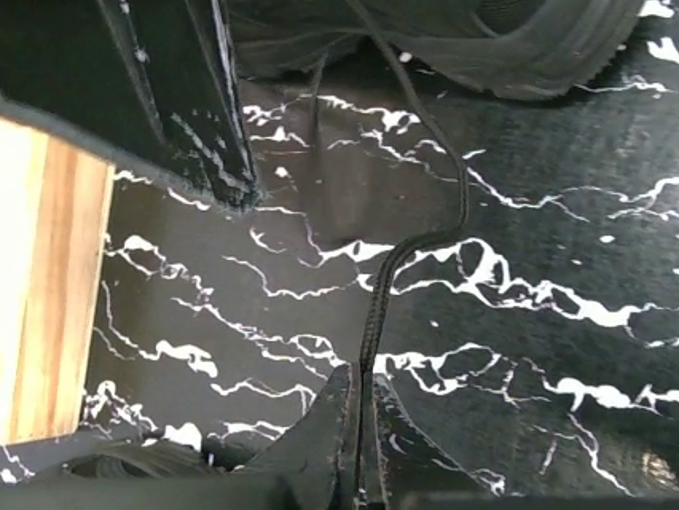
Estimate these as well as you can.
So how far is the spot at pixel (273, 185) from the spot at pixel (152, 101)? (Unit: cm)
=> 19.1 cm.
Compute the depth of the shoe at (501, 13) in camera coordinates. (Unit: cm)
(Use "n/a" if it's out of view.)
=> 22.0 cm.
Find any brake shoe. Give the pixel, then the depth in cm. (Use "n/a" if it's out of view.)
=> n/a
Estimate the camera's range to the spot at pixel (325, 47). (Unit: cm)
=> 31.3 cm.
